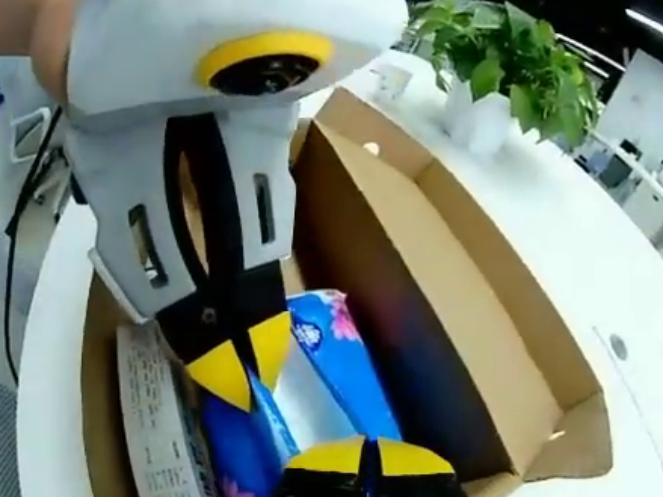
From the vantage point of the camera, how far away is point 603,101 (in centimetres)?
347.7

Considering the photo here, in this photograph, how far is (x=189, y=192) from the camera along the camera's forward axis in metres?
0.257

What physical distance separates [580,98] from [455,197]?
0.359 metres

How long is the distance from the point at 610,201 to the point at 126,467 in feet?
3.465

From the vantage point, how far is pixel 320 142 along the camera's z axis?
0.809ft

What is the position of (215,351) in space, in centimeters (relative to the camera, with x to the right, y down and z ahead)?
(-4.3, 3.6, 10.7)

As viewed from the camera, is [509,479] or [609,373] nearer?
[509,479]

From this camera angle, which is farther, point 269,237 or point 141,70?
point 269,237

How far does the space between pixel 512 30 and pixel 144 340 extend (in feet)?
1.813

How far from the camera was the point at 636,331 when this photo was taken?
0.284 metres

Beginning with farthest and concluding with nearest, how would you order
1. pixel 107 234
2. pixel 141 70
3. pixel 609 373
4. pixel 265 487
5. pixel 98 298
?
pixel 609 373, pixel 98 298, pixel 265 487, pixel 107 234, pixel 141 70

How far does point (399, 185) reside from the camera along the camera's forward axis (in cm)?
29.2

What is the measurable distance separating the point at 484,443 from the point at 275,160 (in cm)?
13.9

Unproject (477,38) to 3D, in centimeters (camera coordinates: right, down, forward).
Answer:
(21.5, -34.5, 39.0)

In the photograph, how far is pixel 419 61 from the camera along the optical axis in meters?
1.350

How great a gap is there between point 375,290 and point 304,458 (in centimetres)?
11.1

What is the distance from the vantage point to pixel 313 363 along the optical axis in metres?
0.145

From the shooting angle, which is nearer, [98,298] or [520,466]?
[520,466]

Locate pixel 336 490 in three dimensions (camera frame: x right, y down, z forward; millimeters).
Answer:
(-1, 60, 63)

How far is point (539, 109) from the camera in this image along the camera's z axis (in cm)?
41.3

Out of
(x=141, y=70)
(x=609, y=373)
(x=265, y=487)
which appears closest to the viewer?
(x=141, y=70)

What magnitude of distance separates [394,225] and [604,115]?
220.32 inches

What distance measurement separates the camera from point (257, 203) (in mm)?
117
